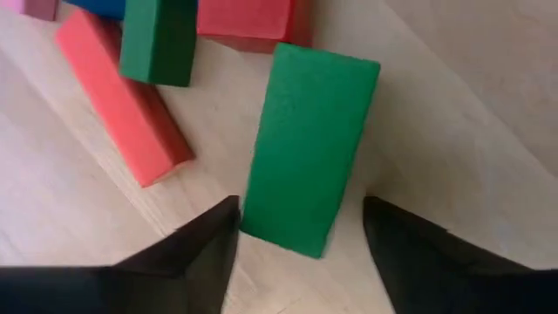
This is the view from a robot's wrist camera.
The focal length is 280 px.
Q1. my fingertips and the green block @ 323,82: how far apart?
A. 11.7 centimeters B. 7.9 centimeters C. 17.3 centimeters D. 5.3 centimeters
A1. D. 5.3 centimeters

